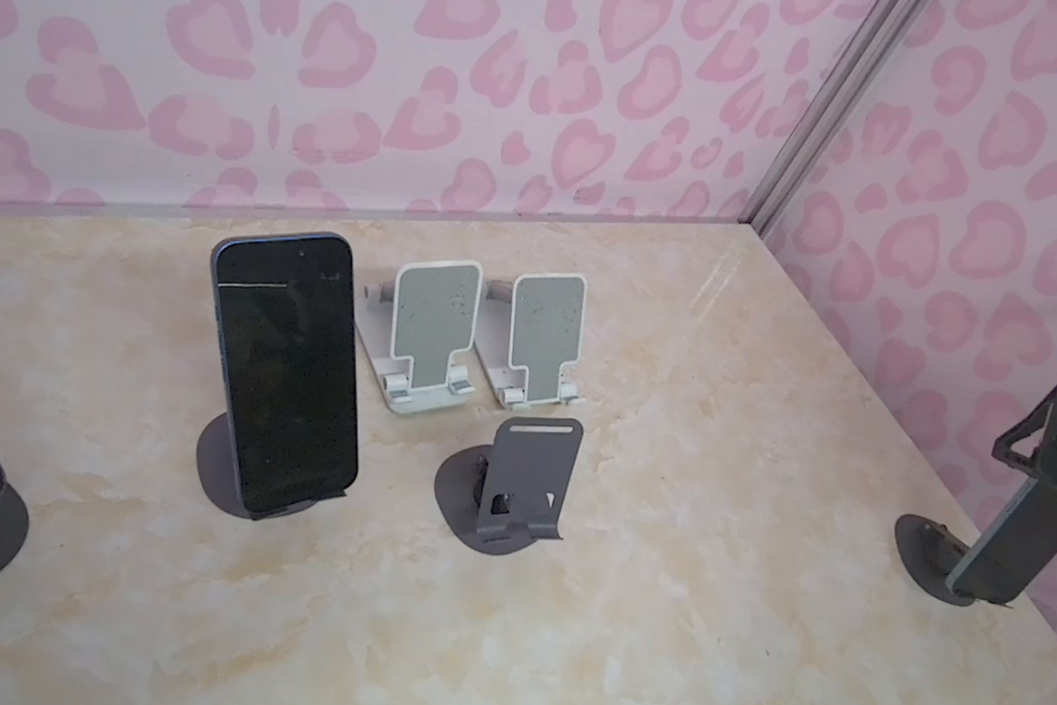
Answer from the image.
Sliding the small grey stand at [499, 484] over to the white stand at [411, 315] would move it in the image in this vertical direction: up.
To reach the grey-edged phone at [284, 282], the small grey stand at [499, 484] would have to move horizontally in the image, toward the left.
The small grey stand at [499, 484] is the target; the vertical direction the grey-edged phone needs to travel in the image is down.
